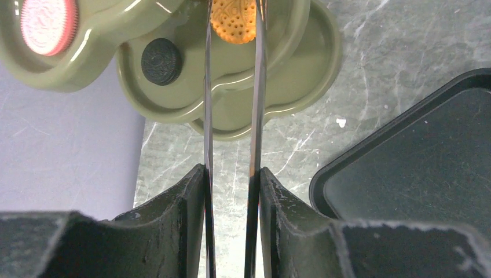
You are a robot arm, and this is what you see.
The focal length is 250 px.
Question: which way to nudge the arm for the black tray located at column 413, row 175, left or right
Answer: right

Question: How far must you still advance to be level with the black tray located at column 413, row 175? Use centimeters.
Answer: 7.0

